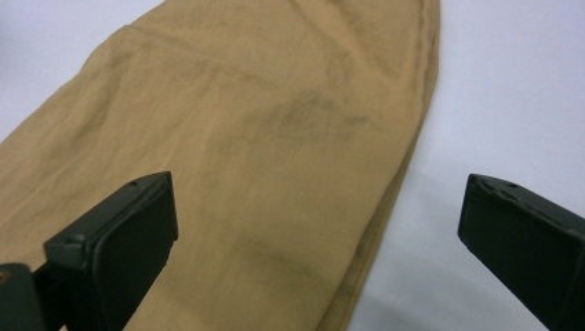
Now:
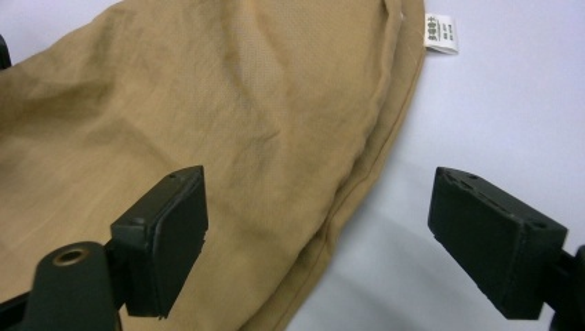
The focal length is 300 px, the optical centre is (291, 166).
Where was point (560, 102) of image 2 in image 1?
out of view
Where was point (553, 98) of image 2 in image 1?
out of view
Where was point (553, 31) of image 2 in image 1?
out of view
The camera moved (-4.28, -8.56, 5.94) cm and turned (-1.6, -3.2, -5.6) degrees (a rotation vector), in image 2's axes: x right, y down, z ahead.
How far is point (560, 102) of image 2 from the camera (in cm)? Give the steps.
Same point in image 1: out of view, so can't triangulate
Depth ≈ 13.3 cm
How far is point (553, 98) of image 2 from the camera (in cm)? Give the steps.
Same point in image 1: out of view, so can't triangulate
Depth ≈ 13.4 cm
